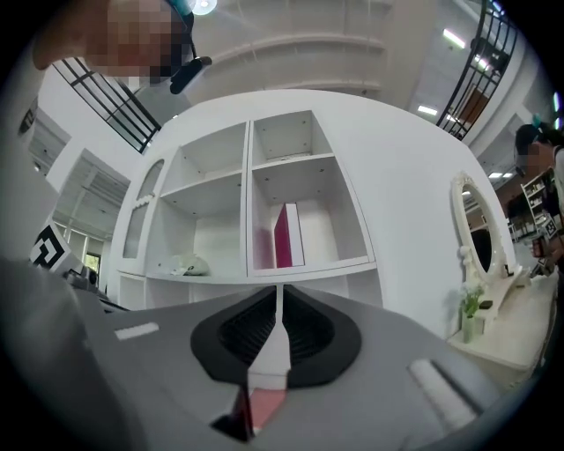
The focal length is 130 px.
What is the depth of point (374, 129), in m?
0.674
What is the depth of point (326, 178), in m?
0.462
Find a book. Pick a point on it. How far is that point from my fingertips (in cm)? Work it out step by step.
Where the fingertips would meet: at (273, 285), depth ≈ 10.7 cm
Book: at (288, 247), depth ≈ 30.8 cm
Forward = object depth - fingertip depth = 30.8 - 10.7 = 20.1 cm
Right of the fingertips ≈ 2.4 cm
Down from the fingertips ≈ 0.3 cm
Distance = sqrt(forward^2 + right^2 + down^2) = sqrt(20.1^2 + 2.4^2 + 0.3^2) = 20.2 cm
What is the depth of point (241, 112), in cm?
93.1
